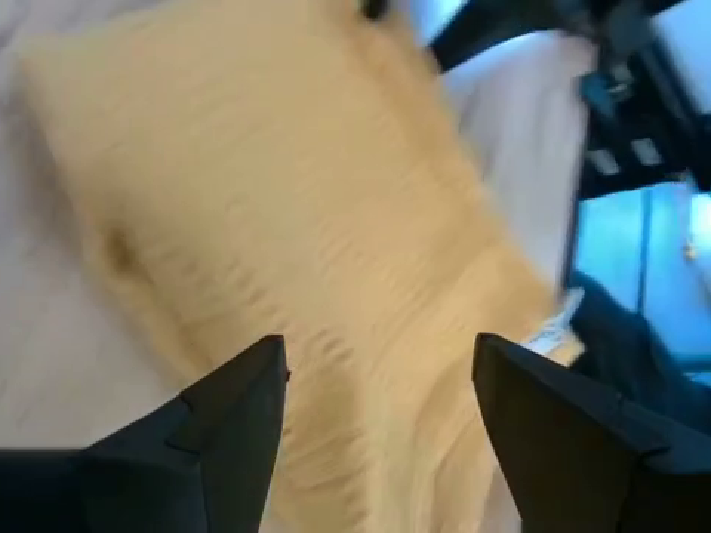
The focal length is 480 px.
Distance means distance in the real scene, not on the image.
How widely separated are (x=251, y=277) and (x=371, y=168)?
0.263 feet

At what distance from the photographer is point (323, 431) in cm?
18.7

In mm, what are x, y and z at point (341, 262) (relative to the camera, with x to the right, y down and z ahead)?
(-6, -2, 204)

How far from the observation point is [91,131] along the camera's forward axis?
14.7 cm

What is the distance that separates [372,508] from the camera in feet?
0.639

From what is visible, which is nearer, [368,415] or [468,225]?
[368,415]

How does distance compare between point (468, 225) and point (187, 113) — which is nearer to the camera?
point (187, 113)

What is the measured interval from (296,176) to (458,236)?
3.95 inches

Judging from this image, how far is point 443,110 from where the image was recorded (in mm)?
247

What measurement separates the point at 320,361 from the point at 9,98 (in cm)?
13.6

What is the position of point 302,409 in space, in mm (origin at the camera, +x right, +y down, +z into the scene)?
(-21, 55, 184)

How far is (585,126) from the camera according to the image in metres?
0.412

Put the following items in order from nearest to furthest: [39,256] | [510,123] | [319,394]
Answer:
[39,256] < [319,394] < [510,123]

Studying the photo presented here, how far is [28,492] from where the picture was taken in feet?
0.112

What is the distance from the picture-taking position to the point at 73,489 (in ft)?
0.112

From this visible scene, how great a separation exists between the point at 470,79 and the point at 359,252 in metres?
0.160

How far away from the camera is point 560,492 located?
72 millimetres

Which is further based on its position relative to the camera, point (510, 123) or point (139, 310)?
point (510, 123)

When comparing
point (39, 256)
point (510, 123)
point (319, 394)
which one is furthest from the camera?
point (510, 123)

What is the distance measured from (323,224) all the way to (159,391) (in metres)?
0.091

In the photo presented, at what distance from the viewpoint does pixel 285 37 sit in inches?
7.74

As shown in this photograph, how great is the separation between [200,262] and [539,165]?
26.8 cm

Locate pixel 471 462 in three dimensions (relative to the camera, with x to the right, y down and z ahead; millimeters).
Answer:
(58, 98, 242)
